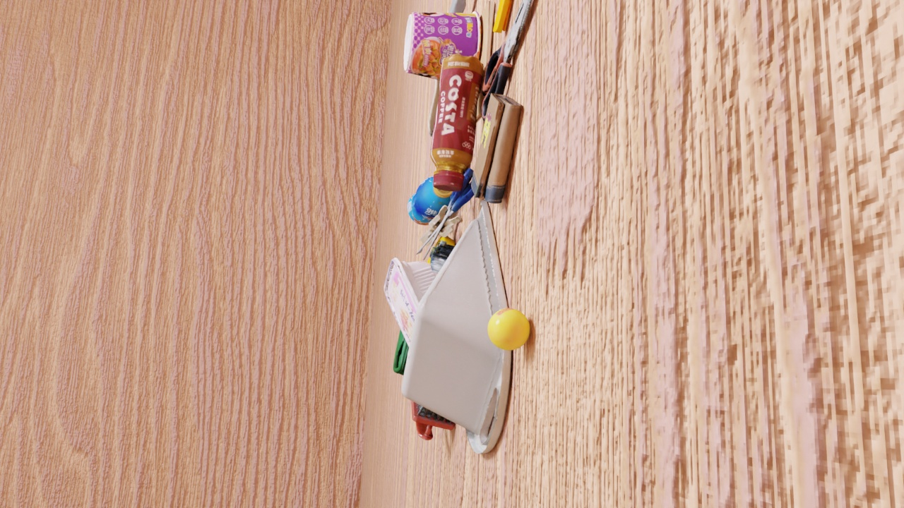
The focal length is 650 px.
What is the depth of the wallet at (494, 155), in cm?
75.4
